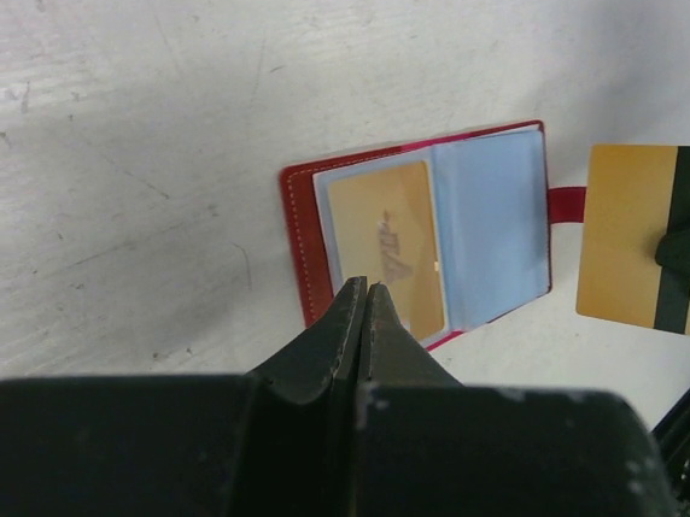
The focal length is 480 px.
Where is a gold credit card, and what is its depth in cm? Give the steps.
Pixel: (647, 191)
Edge pixels: (636, 324), (662, 145)
Apparent size = sqrt((662 - 636)^2 + (324 - 145)^2) = 181 px
Physical size: about 8.3 cm
Depth = focal length * physical size / apparent size = 480 * 8.3 / 181 = 22.0 cm
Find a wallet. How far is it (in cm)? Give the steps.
Pixel: (443, 219)
Edge pixels: (423, 141), (458, 334)
Apparent size = sqrt((458 - 423)^2 + (334 - 141)^2) = 196 px
Physical size: about 9.9 cm
Depth = focal length * physical size / apparent size = 480 * 9.9 / 196 = 24.2 cm
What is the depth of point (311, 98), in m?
0.190
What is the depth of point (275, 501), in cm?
4.5
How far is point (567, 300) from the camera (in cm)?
30.8
